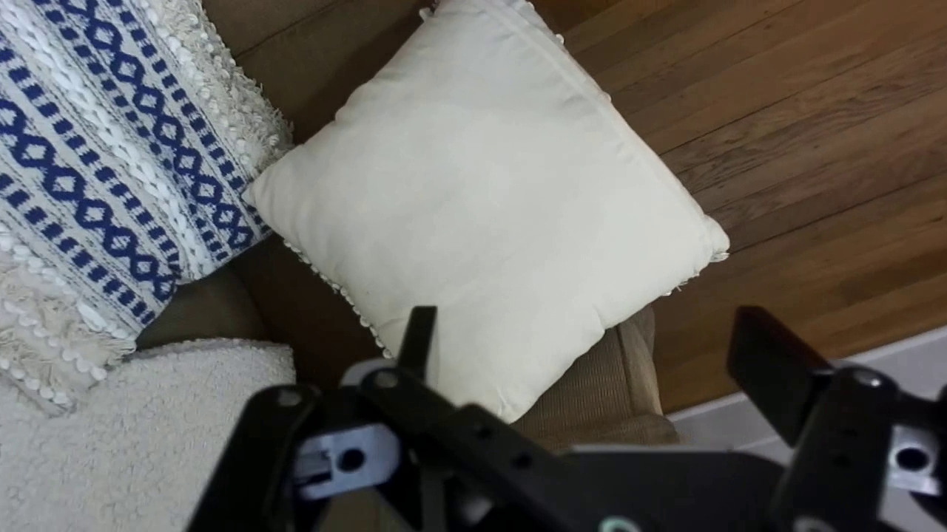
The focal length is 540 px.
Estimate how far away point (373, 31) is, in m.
0.75
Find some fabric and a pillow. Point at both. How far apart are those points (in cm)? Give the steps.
Fabric: pixel (106, 466), depth ≈ 63.8 cm
Pillow: pixel (478, 200), depth ≈ 60.8 cm
Offset across the image ≈ 53.5 cm
Depth offset = 63.8 - 60.8 = 3.0 cm
Straight-line distance = sqrt(offset across the image^2 + depth offset^2) = sqrt(53.5^2 + 3.0^2) = 53.6 cm
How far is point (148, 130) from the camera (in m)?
0.68
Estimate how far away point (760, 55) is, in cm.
114.8
